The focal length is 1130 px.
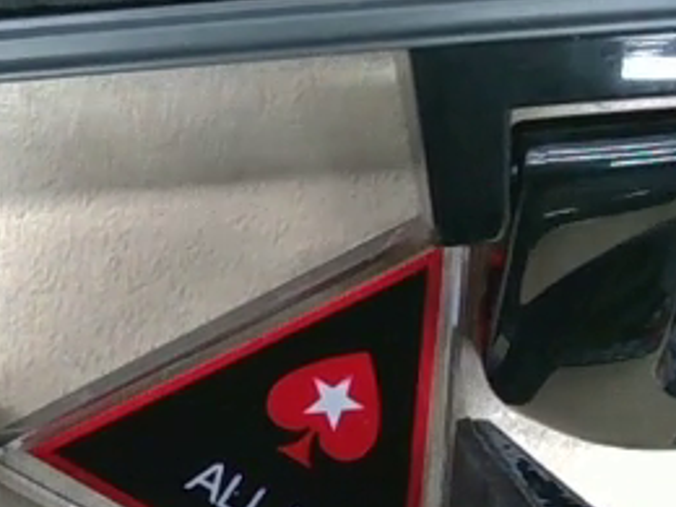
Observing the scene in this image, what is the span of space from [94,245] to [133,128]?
16 millimetres

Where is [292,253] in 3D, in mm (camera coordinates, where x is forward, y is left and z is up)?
(147, 6, 0)

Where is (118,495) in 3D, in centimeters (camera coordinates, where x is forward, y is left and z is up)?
(13.9, 2.8, -3.0)

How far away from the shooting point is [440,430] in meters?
0.142

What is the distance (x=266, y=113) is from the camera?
14.3 cm

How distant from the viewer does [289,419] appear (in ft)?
0.459

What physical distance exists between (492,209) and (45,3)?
1.62 inches

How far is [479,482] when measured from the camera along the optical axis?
125mm

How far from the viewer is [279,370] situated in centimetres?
13.9

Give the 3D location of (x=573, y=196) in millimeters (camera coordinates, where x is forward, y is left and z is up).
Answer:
(100, -21, 5)

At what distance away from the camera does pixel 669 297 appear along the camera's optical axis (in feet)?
0.376

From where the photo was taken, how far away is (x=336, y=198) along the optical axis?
0.478 ft

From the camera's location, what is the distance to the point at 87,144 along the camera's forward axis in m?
0.142

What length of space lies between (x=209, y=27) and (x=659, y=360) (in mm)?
66

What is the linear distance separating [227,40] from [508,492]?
5.5cm

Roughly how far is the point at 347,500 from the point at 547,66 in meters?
0.070

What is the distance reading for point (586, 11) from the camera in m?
0.089
